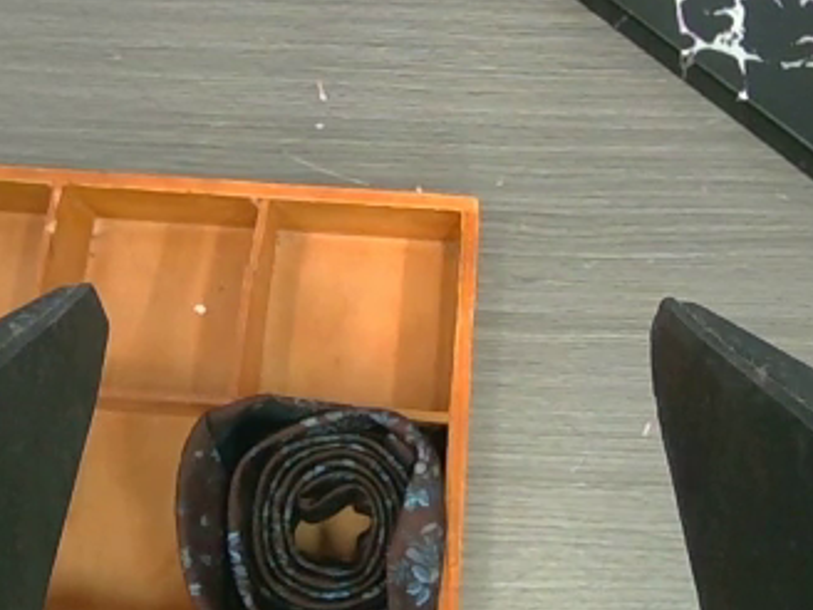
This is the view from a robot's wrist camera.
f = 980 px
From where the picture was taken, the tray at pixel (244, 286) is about 15.2 inches away.
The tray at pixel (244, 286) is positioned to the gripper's left.
